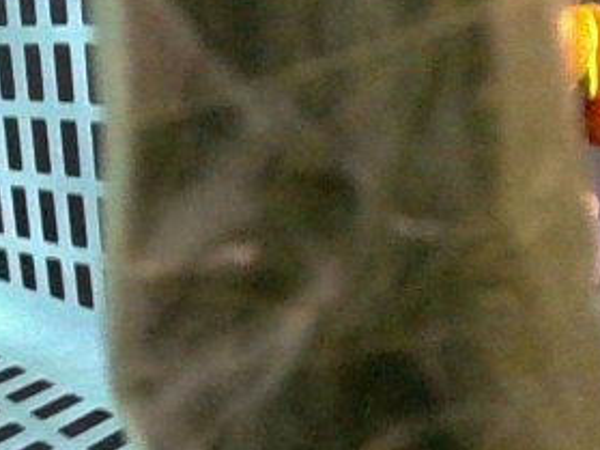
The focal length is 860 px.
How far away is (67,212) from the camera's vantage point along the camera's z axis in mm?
299

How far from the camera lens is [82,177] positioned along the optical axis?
0.291m

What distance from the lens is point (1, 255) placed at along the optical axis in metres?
0.321

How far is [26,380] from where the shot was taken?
0.290 metres

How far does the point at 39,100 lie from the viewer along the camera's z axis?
29.1 centimetres

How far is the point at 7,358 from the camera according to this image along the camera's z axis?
30.2 centimetres
